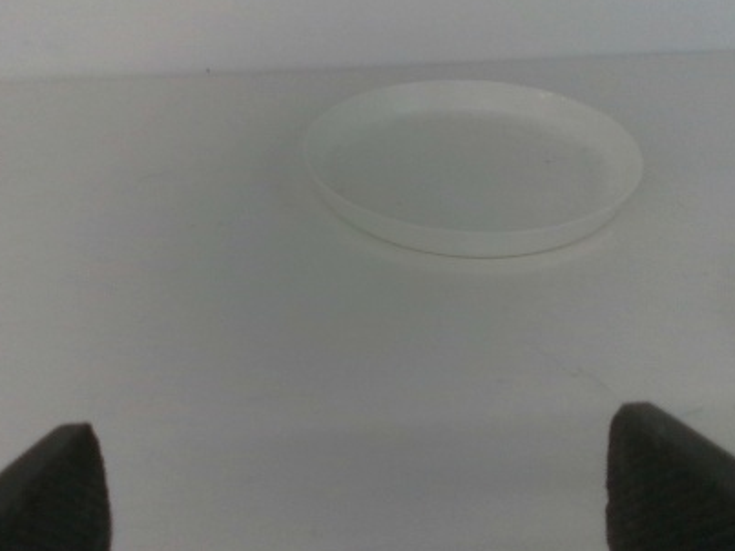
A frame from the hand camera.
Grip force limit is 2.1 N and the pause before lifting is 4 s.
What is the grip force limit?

The grip force limit is 2.1 N.

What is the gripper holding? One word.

Nothing

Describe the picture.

A shallow, round, whitish dish or lid sits on a plain pale surface, with two dark gripper fingers at the bottom corners.

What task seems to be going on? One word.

Grasping

Are the camera and pixel <369, 24> less than 140 cm apart? Reply YES or NO.

YES

